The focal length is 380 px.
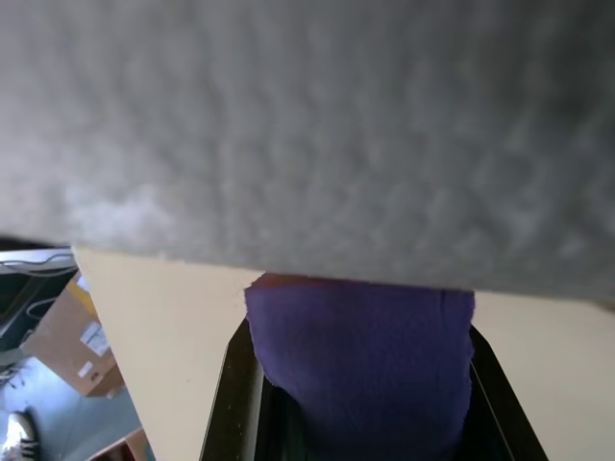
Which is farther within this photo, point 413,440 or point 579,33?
point 413,440

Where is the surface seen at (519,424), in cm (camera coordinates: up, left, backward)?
(-3.1, -3.4, -6.0)

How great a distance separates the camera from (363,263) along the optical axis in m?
0.053

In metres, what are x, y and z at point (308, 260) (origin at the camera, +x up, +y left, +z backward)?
(-0.004, 0.000, -0.053)

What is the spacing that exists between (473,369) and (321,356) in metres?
0.029

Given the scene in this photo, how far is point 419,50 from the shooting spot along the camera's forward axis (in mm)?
35

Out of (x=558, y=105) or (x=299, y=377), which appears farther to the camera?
(x=299, y=377)

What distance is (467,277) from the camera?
0.053 metres

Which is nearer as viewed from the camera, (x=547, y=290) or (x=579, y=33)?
(x=579, y=33)

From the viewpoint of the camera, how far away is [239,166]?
0.043 metres

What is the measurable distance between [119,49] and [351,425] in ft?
0.198

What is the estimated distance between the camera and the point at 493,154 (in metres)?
0.040

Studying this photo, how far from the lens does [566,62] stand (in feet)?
0.114

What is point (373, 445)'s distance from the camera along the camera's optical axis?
61 millimetres

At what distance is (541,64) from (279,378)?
54 millimetres

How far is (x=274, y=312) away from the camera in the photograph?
0.058m

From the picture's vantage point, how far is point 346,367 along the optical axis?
0.058m

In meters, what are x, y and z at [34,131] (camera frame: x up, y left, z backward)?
(0.011, 0.030, -0.042)
